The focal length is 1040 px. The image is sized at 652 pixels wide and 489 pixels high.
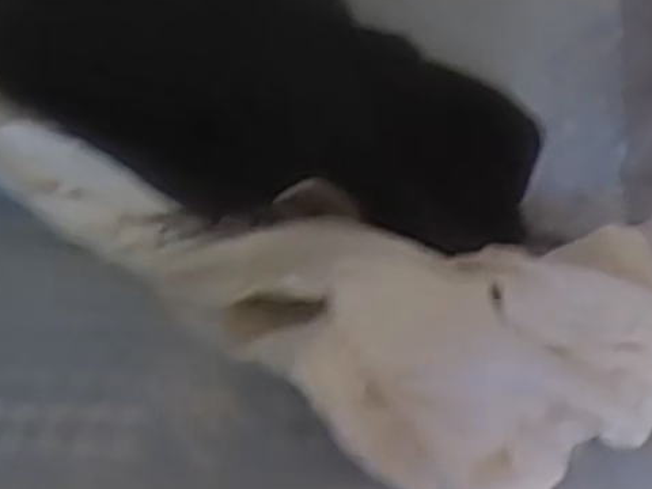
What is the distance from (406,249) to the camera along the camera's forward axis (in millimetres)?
565

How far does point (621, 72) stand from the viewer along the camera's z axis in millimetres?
731

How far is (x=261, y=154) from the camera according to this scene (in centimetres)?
61.9

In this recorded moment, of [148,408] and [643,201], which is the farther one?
[643,201]

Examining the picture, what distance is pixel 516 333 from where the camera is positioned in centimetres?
55.1

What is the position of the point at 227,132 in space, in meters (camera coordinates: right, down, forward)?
(-0.059, -0.067, 0.618)

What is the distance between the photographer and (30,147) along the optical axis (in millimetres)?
619

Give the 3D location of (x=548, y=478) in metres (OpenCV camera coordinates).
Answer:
(0.116, 0.122, 0.546)

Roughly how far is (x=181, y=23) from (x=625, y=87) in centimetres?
31.6

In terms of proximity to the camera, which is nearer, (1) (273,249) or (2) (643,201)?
(1) (273,249)

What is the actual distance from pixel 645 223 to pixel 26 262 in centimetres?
39.7

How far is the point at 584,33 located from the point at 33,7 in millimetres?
381

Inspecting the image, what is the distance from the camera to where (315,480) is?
56.6cm

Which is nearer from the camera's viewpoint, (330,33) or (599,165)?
(330,33)

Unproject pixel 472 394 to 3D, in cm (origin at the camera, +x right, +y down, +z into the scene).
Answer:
(7.6, 7.8, 54.4)

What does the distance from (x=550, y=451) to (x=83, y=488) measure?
9.90 inches

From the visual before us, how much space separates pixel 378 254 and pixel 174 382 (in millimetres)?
148

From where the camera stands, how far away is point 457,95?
2.039 feet

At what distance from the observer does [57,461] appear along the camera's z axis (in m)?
0.583

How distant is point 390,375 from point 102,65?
258 mm

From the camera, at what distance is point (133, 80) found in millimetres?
619
